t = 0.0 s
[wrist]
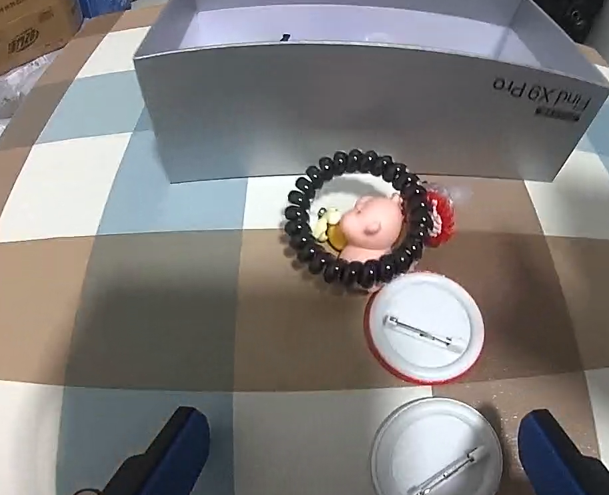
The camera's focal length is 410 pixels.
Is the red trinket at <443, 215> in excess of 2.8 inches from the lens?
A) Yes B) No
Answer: A) Yes
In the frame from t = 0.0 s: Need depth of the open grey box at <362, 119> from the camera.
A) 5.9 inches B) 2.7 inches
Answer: A) 5.9 inches
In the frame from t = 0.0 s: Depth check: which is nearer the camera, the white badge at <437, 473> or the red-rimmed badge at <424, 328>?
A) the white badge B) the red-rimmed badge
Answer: A) the white badge
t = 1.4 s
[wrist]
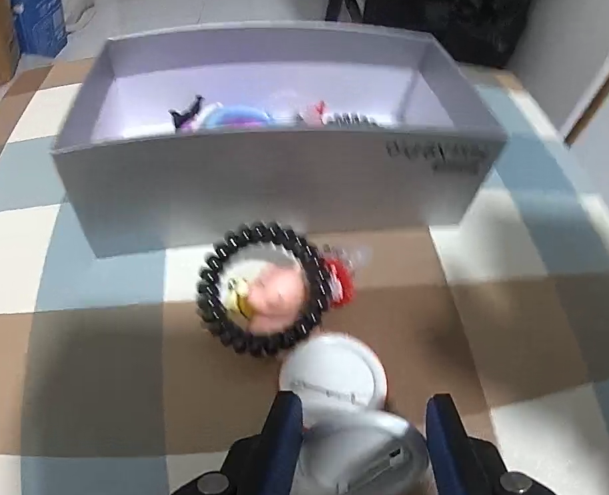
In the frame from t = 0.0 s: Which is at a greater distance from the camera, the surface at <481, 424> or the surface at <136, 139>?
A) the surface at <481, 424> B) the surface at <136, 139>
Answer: B) the surface at <136, 139>
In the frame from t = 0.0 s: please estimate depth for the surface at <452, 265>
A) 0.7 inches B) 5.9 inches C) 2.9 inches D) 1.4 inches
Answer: B) 5.9 inches
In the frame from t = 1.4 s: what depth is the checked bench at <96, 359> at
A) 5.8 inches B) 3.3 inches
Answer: A) 5.8 inches
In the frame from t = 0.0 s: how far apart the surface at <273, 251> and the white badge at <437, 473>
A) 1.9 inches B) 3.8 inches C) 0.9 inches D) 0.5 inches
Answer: B) 3.8 inches
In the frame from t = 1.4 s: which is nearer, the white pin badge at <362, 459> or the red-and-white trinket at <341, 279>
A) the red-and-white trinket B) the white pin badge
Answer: B) the white pin badge
